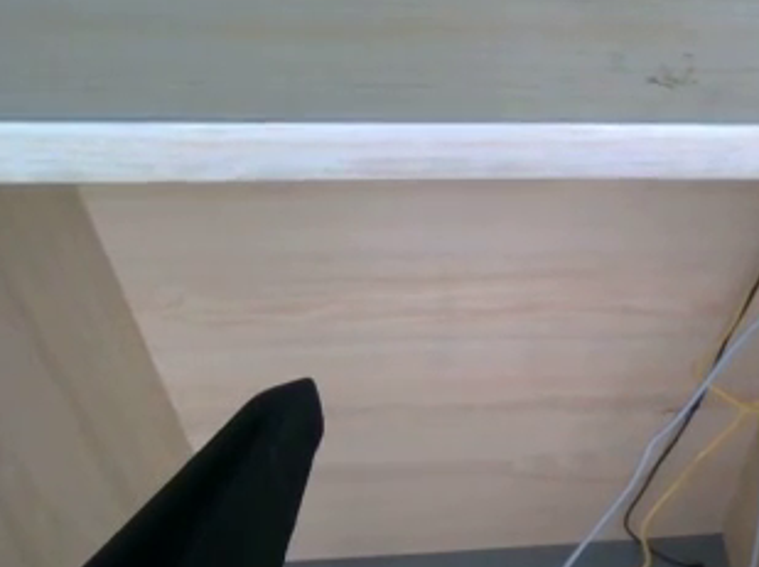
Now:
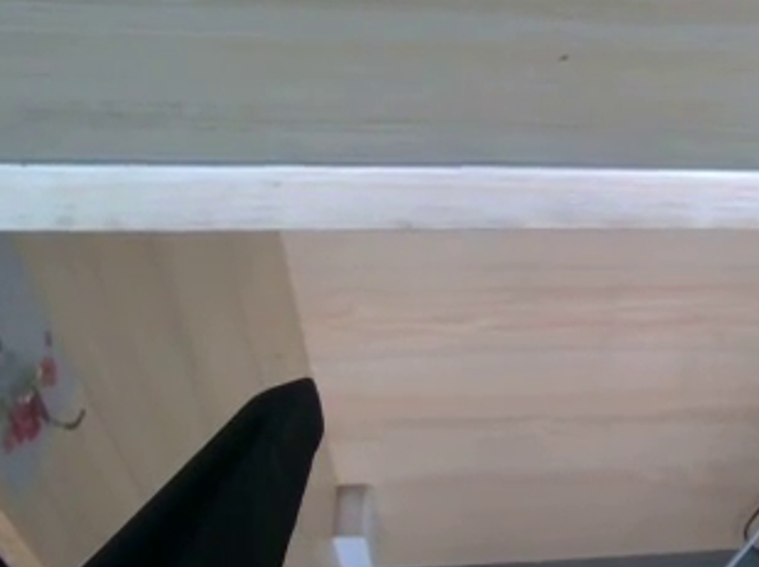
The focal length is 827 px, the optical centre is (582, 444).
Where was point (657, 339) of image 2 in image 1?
[495, 328]
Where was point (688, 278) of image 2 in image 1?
[514, 266]
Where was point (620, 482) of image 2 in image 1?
[489, 472]
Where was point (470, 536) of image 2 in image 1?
[348, 526]
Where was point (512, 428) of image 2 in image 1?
[367, 417]
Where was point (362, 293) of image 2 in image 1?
[186, 283]
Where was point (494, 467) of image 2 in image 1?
[358, 457]
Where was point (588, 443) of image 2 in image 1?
[448, 432]
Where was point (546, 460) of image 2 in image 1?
[409, 449]
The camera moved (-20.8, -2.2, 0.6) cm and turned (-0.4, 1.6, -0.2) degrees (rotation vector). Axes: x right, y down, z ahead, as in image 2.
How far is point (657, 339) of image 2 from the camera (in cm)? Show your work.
In image 1: (495, 328)
Lens distortion: small
Corrected for the turn = (495, 328) rotated by (0.4, -1.6, 0.2) degrees = (472, 321)
Disparity in x = 472 - 657 = -185 px
Pixels from centre = 472 - 582 = -110 px
Depth = (focal length * move right - pixels from centre * move ahead) / disparity = (827 * (-20.8) - (-110) * 0.6) / (-185) = (-17201.6 - (-66)) / (-185) = -17135.6 / (-185) = 92.6 cm
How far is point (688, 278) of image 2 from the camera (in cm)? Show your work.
In image 1: (514, 266)
Lens distortion: small
Corrected for the turn = (514, 266) rotated by (0.4, -1.6, 0.2) degrees = (491, 259)
Disparity in x = 491 - 688 = -197 px
Pixels from centre = 491 - 582 = -91 px
Depth = (focal length * move right - pixels from centre * move ahead) / disparity = (827 * (-20.8) - (-91) * 0.6) / (-197) = (-17201.6 - (-54.6)) / (-197) = -17147 / (-197) = 87.0 cm
